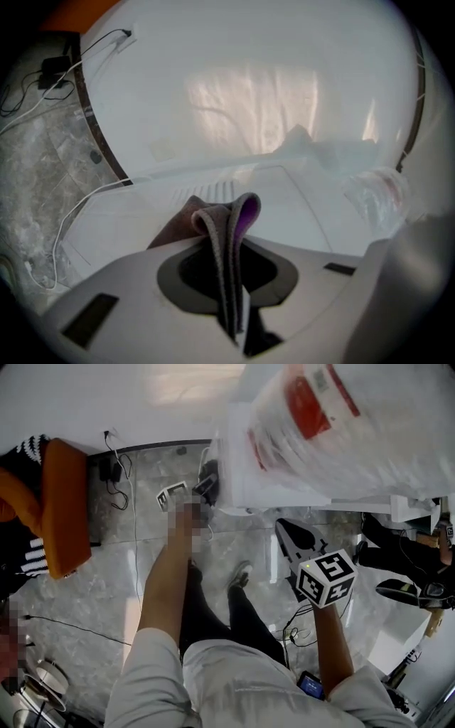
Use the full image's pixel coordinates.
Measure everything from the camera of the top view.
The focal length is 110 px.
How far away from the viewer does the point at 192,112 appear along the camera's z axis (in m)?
0.31

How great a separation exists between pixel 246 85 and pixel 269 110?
0.11m

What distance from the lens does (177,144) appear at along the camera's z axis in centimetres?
38.6

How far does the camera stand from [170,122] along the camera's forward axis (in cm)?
33.1

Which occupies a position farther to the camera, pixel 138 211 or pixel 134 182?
pixel 134 182

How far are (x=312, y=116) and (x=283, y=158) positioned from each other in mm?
203

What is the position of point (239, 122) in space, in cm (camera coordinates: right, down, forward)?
(4.0, -20.5, 33.9)

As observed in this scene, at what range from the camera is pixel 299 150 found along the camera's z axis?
399 millimetres

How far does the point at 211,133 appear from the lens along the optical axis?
1.196ft

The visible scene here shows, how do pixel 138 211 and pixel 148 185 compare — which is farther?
pixel 148 185

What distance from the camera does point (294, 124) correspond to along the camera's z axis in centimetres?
33.3

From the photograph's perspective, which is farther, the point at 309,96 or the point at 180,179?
the point at 180,179

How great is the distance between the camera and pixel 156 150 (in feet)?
1.32

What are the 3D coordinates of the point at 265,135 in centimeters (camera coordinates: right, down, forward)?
(13.9, -17.6, 36.5)

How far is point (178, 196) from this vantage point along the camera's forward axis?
1.373 ft

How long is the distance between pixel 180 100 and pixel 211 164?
26.9 centimetres

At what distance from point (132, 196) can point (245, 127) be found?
2.122 ft
